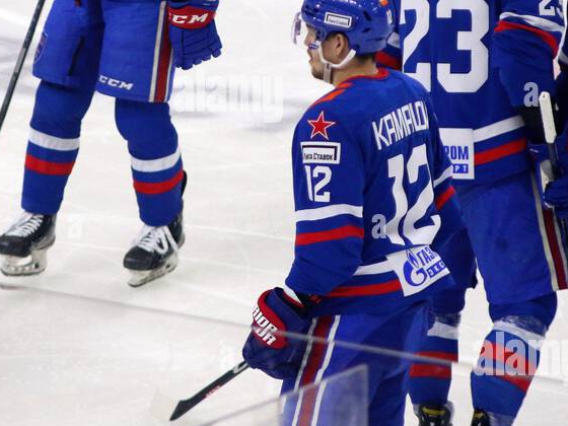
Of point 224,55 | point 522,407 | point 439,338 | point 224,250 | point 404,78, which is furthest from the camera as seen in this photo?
point 224,55

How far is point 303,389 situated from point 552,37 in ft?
10.9

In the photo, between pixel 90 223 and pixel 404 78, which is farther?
pixel 90 223

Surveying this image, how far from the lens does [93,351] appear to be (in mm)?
7349

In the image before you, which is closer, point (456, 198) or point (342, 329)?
point (342, 329)

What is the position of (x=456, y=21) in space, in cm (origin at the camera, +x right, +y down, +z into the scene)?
(39, -43, 866)

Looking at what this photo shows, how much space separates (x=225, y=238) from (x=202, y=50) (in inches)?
35.0

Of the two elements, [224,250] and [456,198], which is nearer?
[456,198]

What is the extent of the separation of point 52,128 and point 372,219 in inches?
139

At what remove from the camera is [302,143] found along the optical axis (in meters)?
7.19

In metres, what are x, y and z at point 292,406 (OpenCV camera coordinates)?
(0.01, 0.27, 5.27)

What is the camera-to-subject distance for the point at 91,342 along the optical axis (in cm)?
726

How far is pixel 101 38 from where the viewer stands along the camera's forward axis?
10.8m

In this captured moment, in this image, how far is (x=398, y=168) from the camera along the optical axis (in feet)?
23.9

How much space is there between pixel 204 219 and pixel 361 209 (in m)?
4.34

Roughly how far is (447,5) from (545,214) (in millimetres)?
532

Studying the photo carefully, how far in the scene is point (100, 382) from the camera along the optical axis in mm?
7515

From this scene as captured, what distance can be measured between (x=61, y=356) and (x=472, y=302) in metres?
3.08

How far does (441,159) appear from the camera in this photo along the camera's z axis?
7712 mm

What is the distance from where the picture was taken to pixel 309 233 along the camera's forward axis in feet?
23.6

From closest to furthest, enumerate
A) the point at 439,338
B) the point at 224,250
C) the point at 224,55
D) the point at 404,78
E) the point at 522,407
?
1. the point at 522,407
2. the point at 404,78
3. the point at 439,338
4. the point at 224,250
5. the point at 224,55

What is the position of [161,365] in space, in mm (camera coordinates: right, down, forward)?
(-235, 293, 7309)

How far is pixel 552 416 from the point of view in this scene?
21.6 ft
